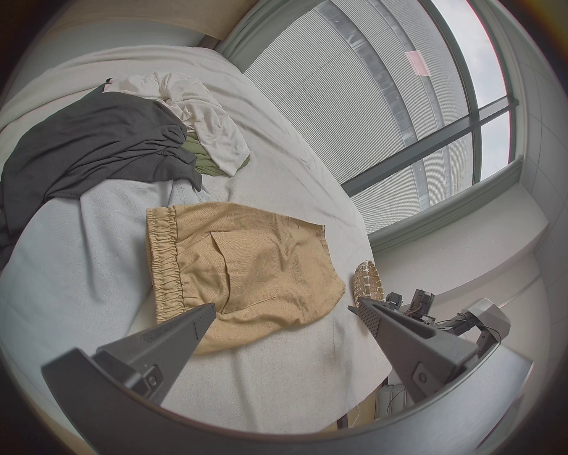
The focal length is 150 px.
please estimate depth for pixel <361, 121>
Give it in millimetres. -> 984 millimetres
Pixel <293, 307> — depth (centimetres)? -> 27.6 centimetres
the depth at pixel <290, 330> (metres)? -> 0.270 metres
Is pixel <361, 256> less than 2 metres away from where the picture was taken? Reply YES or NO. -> YES
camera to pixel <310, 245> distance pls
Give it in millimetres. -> 438 millimetres
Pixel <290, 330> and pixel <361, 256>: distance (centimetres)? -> 75.0 centimetres
